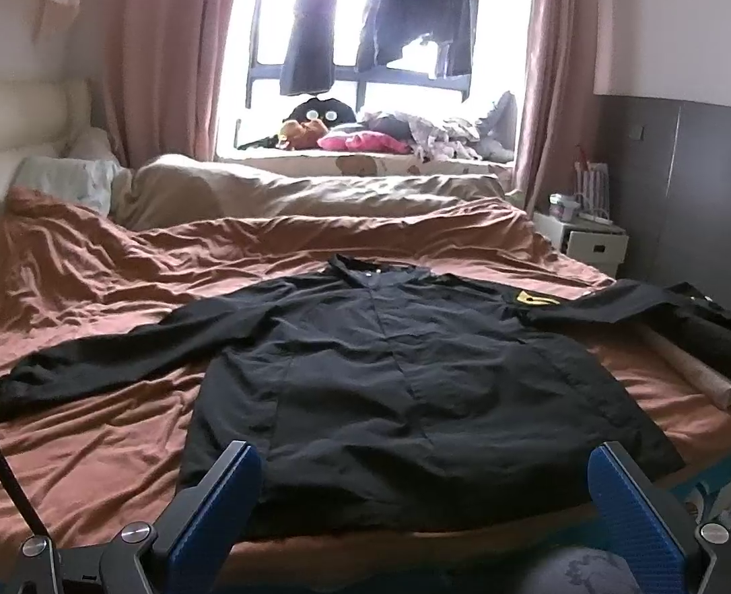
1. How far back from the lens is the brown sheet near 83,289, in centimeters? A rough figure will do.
81 centimeters.
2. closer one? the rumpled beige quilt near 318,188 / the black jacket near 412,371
The black jacket.
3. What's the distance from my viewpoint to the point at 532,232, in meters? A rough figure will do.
1.21 meters.
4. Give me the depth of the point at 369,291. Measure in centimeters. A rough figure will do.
83 centimeters.
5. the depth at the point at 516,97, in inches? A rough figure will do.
87 inches.
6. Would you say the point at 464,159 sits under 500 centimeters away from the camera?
Yes.
